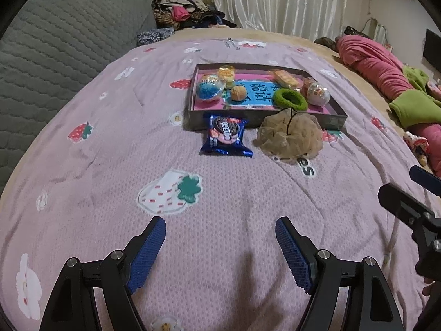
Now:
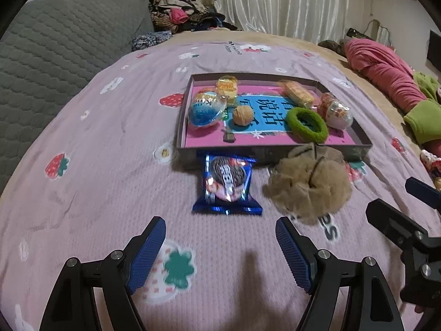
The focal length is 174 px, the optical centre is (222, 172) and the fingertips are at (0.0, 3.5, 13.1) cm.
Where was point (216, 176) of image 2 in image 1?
[218, 128]
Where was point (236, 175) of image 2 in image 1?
[232, 128]
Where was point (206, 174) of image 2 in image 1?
[210, 127]
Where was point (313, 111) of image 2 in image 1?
[296, 92]
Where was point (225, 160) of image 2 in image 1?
[224, 119]
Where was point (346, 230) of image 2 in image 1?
[322, 171]
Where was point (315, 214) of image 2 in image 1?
[294, 156]
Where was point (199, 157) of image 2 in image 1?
[205, 118]
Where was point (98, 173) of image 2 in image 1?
[120, 134]
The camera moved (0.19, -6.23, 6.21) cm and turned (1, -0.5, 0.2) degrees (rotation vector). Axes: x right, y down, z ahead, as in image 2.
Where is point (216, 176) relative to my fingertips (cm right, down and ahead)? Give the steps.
Same point in image 1: (218, 128)
Lens distortion: small
With the camera's turn undone = (218, 128) rotated by (-1, 0.5, -0.2) degrees = (219, 131)
Parallax in y = 131 - 176 = -45 px
Pixels from centre = 131 - 172 = -41 px
Depth = (focal length * move down - pixels from centre * move ahead) / parallax = (174 * (-6.23) - (-41) * 6.21) / (-45) = (-1084.02 - (-254.61)) / (-45) = -829.41 / (-45) = 18.4 cm
Right of the camera = (x - centre x) * depth / focal length = (216 - 222) * 18.4 / 174 = -0.6 cm
Down from the camera = (y - centre y) * depth / focal length = (176 - 172) * 18.4 / 174 = 0.4 cm
Offset = (right, down, depth) - fingertips = (-0.6, 0.4, 18.4) - (0.0, 3.5, 13.1) = (-0.6, -3.1, 5.3) cm
Between the fingers? no
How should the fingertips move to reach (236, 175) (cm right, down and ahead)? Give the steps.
Same point in image 1: (232, 128)
Lens distortion: small
With the camera's turn undone = (232, 128) rotated by (-1, 0.5, -0.2) degrees = (233, 131)
Parallax in y = 131 - 175 = -44 px
Pixels from centre = 131 - 172 = -41 px
Depth = (focal length * move down - pixels from centre * move ahead) / parallax = (174 * (-6.23) - (-41) * 6.21) / (-44) = (-1084.02 - (-254.61)) / (-44) = -829.41 / (-44) = 18.9 cm
Right of the camera = (x - centre x) * depth / focal length = (236 - 222) * 18.9 / 174 = 1.5 cm
Down from the camera = (y - centre y) * depth / focal length = (175 - 172) * 18.9 / 174 = 0.3 cm
Offset = (right, down, depth) - fingertips = (1.5, 0.3, 18.9) - (0.0, 3.5, 13.1) = (1.5, -3.2, 5.8) cm
Between the fingers? no
